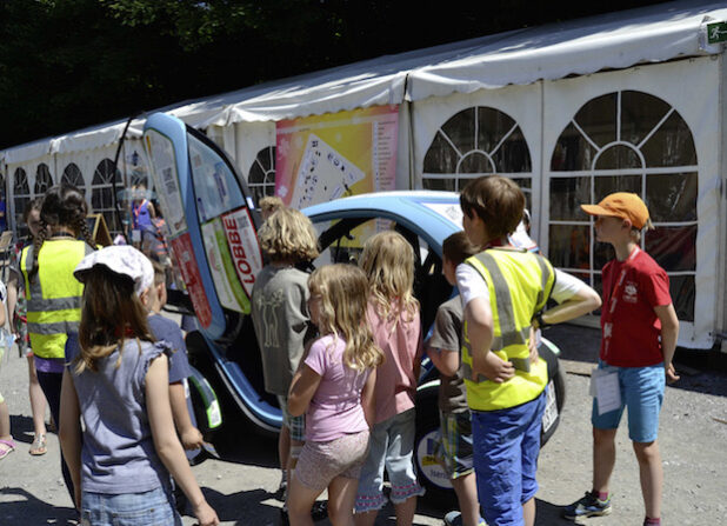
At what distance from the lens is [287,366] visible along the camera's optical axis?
3240 mm

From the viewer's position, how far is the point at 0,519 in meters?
3.64

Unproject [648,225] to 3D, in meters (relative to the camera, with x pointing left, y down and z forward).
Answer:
(-1.36, -0.18, 3.29)

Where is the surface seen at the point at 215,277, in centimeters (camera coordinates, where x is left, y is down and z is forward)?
(82, 8, 385)

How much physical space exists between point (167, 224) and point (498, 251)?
2.34m

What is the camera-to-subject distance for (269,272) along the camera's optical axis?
3307mm

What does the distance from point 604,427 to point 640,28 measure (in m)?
4.48

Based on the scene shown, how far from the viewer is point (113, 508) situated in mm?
2105

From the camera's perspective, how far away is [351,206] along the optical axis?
3.77 meters

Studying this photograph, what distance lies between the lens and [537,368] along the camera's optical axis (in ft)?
8.32

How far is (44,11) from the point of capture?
76.7 ft

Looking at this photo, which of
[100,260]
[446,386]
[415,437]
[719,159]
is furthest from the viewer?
[719,159]

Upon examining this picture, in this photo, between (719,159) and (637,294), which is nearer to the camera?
(637,294)

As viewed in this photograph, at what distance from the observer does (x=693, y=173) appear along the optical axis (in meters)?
6.03

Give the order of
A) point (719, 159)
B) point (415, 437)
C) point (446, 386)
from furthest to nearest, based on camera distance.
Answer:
point (719, 159)
point (415, 437)
point (446, 386)

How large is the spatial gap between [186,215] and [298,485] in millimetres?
1762

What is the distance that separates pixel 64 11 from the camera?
877 inches

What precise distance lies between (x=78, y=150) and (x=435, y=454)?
44.7ft

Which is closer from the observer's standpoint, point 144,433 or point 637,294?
point 144,433

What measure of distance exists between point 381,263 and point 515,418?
2.95ft

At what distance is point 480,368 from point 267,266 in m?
1.34

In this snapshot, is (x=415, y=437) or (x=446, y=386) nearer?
(x=446, y=386)

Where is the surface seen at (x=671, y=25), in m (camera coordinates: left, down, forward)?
(-2.62, -2.03, 5.90)
